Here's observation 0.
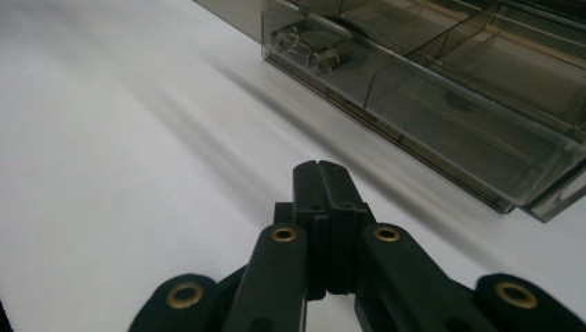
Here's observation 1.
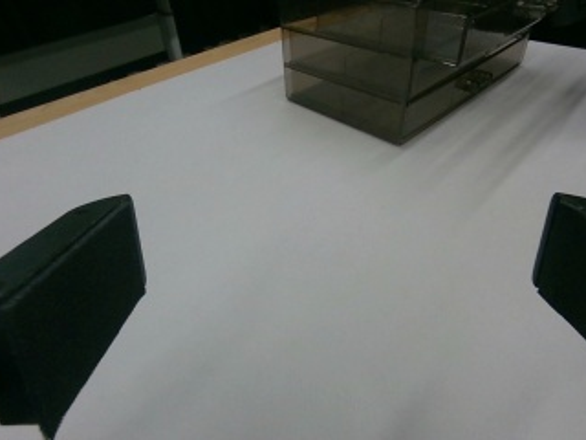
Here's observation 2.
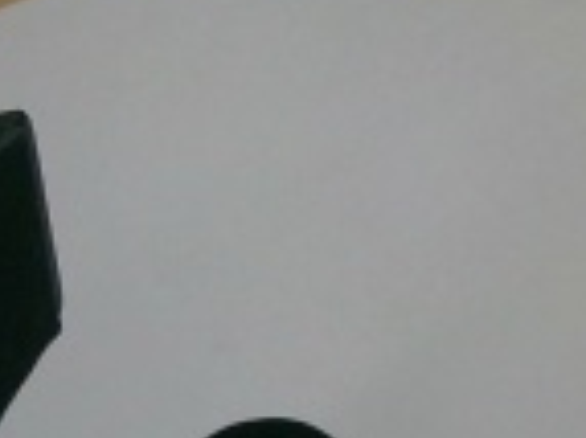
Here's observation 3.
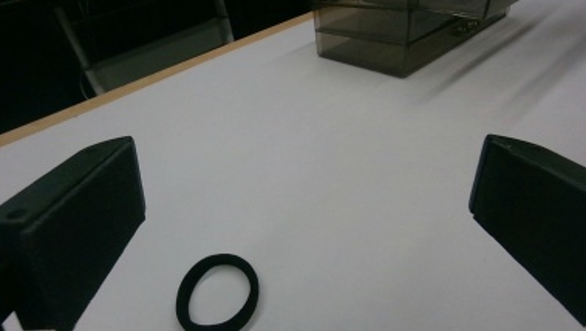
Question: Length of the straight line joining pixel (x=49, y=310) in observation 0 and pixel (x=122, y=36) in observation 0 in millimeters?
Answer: roughly 255 mm

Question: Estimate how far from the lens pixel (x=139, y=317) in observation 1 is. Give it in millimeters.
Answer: roughly 208 mm

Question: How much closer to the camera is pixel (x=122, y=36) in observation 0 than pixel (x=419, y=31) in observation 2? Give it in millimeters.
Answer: 63 mm

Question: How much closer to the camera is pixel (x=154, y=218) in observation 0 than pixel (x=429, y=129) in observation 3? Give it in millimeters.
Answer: 120 mm

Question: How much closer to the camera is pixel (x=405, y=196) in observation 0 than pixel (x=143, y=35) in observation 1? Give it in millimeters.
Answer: 1416 mm

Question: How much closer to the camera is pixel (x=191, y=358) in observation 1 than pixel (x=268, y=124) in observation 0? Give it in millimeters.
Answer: 36 mm

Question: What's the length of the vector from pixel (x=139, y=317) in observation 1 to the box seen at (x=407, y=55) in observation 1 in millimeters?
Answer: roughly 236 mm

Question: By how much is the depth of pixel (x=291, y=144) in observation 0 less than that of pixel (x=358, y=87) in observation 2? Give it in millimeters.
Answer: 115 mm

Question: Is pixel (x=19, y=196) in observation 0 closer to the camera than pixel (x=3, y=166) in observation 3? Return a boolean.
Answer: true

